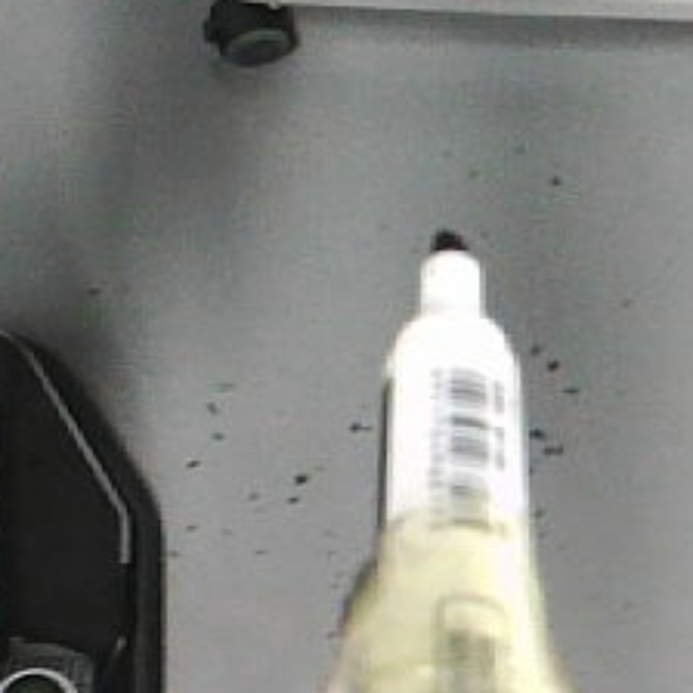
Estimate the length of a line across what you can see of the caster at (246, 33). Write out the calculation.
Actual span ≈ 6.8 cm
Edge pixels: (205, 25), (296, 43)
Span in pixels = √((296 - 205)² + (43 - 25)²) = 93 px
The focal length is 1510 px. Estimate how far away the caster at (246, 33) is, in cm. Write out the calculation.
Depth = focal length × actual span / span in pixels = 1510 × 6.8 / 93 = 110.4 cm
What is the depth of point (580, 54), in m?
1.16
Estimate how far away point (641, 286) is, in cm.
113.6
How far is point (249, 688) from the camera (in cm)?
105.1
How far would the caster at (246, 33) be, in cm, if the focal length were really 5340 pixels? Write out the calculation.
Depth = focal length × actual span / span in pixels = 5340 × 6.8 / 93 = 390.5 cm
